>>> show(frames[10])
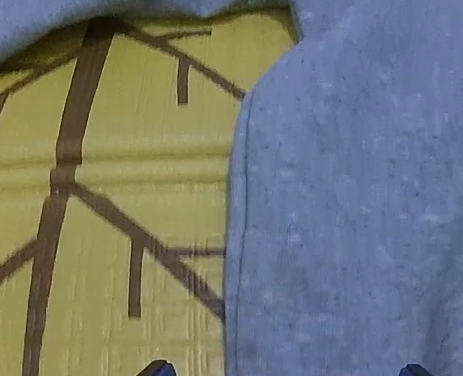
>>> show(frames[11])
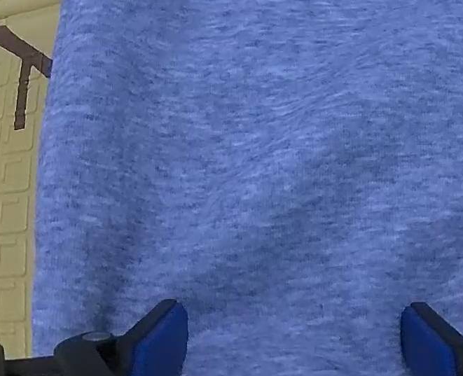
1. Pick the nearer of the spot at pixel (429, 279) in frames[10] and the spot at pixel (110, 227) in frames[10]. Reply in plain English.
Of the spot at pixel (429, 279) in frames[10] and the spot at pixel (110, 227) in frames[10], the shallower in depth is the spot at pixel (429, 279) in frames[10].
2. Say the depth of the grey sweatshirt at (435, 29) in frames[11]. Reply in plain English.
The distance from the camera to the grey sweatshirt at (435, 29) in frames[11] is 7.1 inches.
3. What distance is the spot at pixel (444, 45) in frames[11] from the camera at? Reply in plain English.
Along the camera's viewing axis, the spot at pixel (444, 45) in frames[11] is 7.0 inches out.
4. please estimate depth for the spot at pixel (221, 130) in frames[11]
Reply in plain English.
From where the picture was taken, the spot at pixel (221, 130) in frames[11] is about 7.1 inches away.
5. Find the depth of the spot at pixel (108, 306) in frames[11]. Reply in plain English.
Measured from the camera, the spot at pixel (108, 306) in frames[11] is 6.2 inches away.
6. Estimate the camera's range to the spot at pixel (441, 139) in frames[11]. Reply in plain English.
The distance from the camera to the spot at pixel (441, 139) in frames[11] comes out to 6.5 inches.
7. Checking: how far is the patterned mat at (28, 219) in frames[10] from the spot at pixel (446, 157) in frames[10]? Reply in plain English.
The straight-line distance between the patterned mat at (28, 219) in frames[10] and the spot at pixel (446, 157) in frames[10] is 8.1 inches.
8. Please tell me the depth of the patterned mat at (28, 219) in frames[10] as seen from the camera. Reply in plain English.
The patterned mat at (28, 219) in frames[10] lies at roughly 8.5 inches from the camera.
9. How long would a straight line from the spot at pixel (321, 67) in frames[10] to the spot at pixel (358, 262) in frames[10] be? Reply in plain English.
Straight-line distance, the spot at pixel (321, 67) in frames[10] to the spot at pixel (358, 262) in frames[10]: 3.9 inches.
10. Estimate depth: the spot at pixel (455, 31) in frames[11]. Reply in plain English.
The camera sees the spot at pixel (455, 31) in frames[11] at a depth of 7.0 inches.
